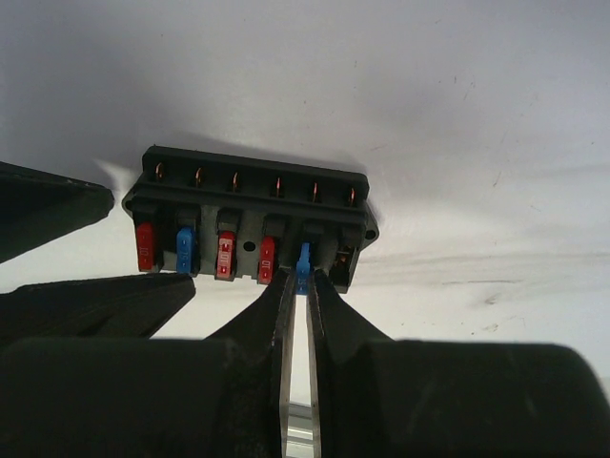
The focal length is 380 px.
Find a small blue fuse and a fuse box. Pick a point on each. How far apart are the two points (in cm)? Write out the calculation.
Small blue fuse: pixel (303, 267), depth ≈ 14.5 cm
Fuse box: pixel (223, 217), depth ≈ 14.0 cm
Offset in the image plane ≈ 3.6 cm
Depth offset = 14.5 − 14.0 = 0.5 cm
Straight-line distance = √(offset in the image plane² + depth offset²) = √(3.6² + 0.5²) = 3.6 cm
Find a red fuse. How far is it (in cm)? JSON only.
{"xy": [227, 238], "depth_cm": 14.1}
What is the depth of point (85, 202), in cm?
15.7
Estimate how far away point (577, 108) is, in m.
0.149
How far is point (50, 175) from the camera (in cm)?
14.8
